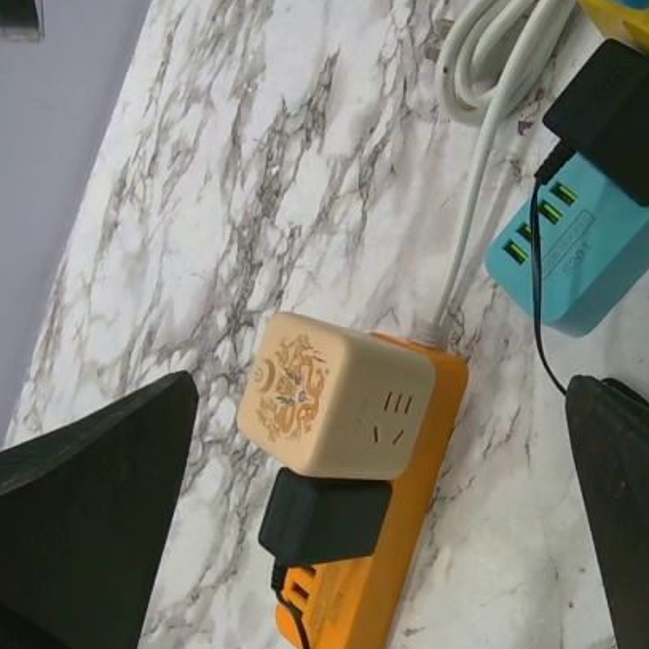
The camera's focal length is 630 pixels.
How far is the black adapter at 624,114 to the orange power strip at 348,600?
23.7 cm
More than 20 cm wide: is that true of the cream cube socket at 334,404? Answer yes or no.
no
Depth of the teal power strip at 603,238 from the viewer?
24.3 cm
